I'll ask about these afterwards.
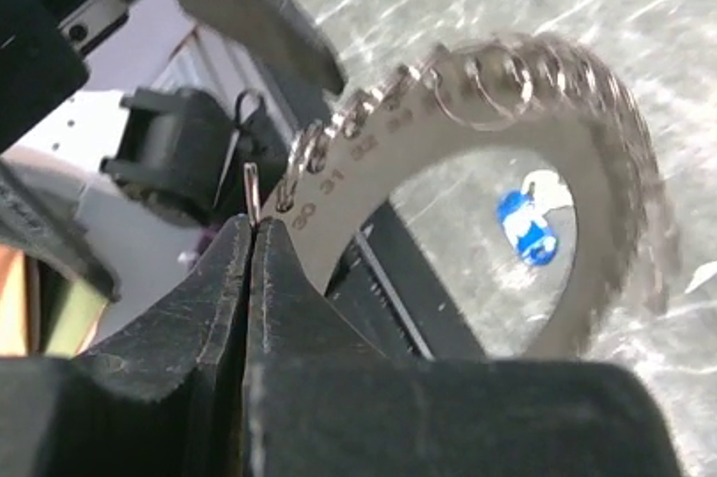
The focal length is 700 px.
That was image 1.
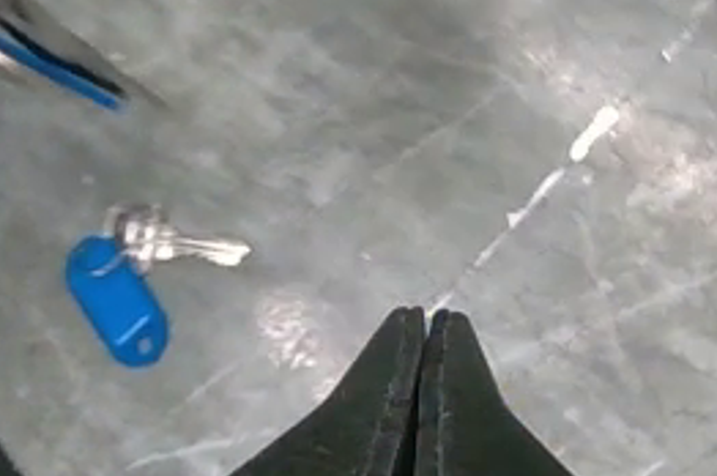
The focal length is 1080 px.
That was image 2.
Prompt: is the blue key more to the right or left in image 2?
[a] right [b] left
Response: [b] left

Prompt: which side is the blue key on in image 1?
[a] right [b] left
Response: [a] right

